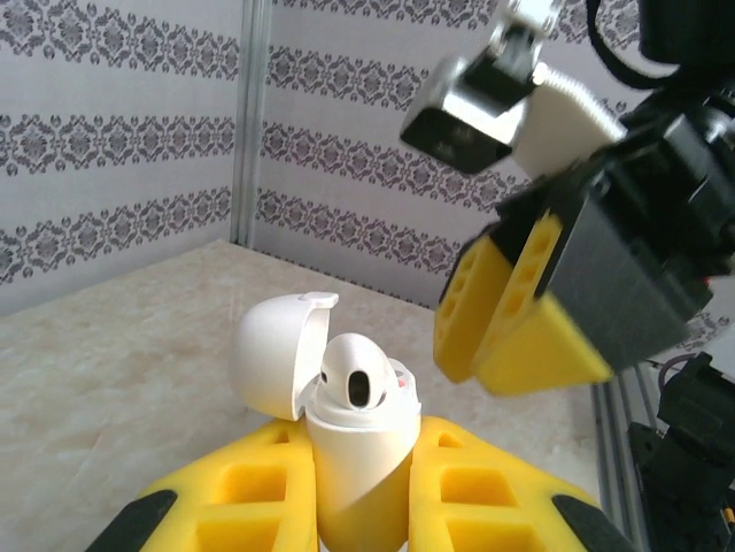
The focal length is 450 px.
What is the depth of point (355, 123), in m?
0.81
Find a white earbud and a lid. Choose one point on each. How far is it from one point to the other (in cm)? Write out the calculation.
White earbud: pixel (358, 374), depth ≈ 7.5 cm
Lid: pixel (279, 339), depth ≈ 7.8 cm
Gap across the image ≈ 1.5 cm
Depth gap = 7.8 − 7.5 = 0.3 cm
Distance = √(gap across the image² + depth gap²) = √(1.5² + 0.3²) = 1.5 cm
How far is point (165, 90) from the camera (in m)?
0.70
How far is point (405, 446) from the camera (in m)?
0.08
